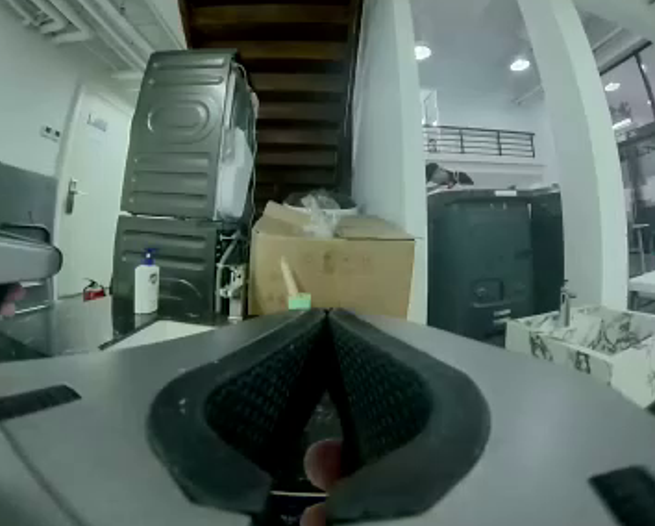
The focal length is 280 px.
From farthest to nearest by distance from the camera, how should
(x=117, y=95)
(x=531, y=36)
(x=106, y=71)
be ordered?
1. (x=117, y=95)
2. (x=106, y=71)
3. (x=531, y=36)

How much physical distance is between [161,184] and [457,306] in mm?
1449

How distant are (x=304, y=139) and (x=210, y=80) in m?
1.382

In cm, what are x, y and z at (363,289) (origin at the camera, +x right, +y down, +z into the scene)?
(11.6, 8.8, 93.0)

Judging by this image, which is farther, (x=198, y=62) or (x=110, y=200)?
(x=110, y=200)

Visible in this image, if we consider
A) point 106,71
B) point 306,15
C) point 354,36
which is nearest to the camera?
point 306,15

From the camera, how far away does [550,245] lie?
133.0 centimetres

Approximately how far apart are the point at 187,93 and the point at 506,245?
5.577ft

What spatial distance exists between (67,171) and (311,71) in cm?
247.4

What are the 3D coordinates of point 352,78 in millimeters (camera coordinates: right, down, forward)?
(213, -1488, 1951)

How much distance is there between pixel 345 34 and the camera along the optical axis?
155.0cm

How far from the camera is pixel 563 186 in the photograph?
1.101 meters

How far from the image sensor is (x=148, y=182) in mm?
1113

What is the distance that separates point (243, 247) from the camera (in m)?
1.468

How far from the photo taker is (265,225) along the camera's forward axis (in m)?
1.115

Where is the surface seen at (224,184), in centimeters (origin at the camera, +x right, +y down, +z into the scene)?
(-46.6, -33.6, 118.3)

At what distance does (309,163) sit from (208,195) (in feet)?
5.457

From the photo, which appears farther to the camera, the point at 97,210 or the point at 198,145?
the point at 97,210

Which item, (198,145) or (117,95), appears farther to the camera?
(117,95)

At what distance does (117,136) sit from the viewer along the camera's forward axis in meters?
2.573

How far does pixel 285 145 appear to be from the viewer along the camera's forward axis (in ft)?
8.031

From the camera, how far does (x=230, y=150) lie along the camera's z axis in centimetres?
120.5

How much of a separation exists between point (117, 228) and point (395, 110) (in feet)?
4.707
